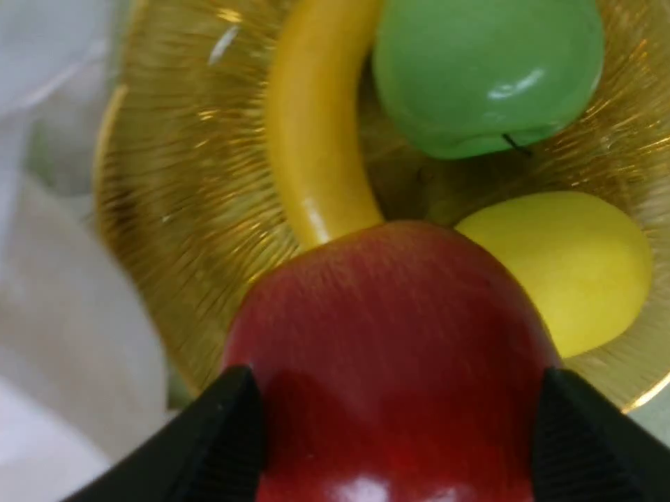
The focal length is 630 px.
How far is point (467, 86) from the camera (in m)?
0.201
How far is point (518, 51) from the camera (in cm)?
18.9
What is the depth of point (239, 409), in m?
0.102
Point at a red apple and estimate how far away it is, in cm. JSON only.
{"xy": [391, 340], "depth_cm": 11.3}
